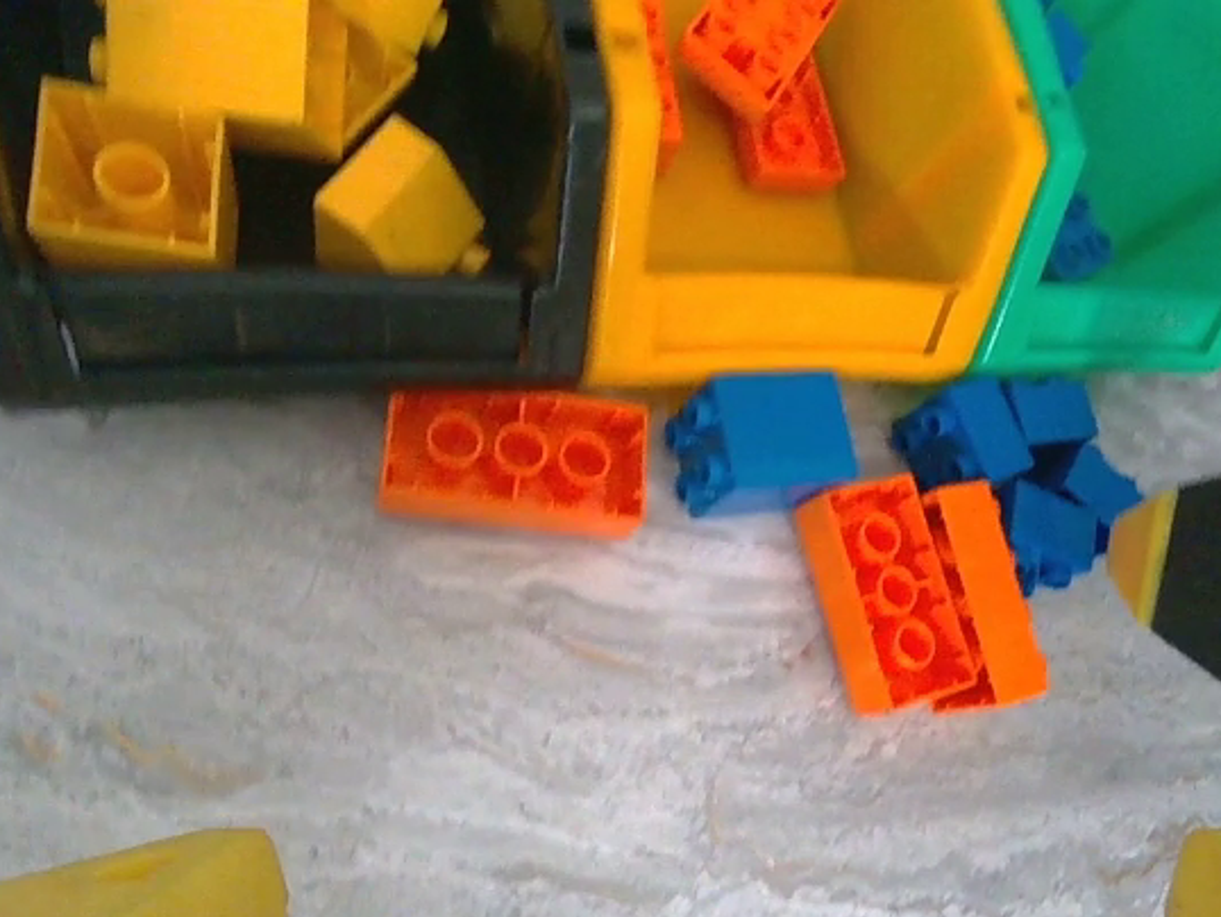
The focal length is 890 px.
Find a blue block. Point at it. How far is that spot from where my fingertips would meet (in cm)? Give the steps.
Where the fingertips would meet: pixel (724, 881), depth ≈ 9.3 cm
Blue block: pixel (759, 441), depth ≈ 23.5 cm
Forward = object depth − fingertip depth = 23.5 − 9.3 = 14.2 cm
Right of the fingertips ≈ 1.1 cm
Down from the fingertips ≈ -6.2 cm
Straight-line distance = √(forward² + right² + down²) = √(14.2² + 1.1² + (-6.2)²) = 15.5 cm
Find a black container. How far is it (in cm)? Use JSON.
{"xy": [516, 107], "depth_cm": 21.5}
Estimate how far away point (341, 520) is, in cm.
21.9
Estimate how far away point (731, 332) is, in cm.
22.9
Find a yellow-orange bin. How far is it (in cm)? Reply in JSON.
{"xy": [718, 305], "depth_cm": 22.4}
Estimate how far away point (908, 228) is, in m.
0.27
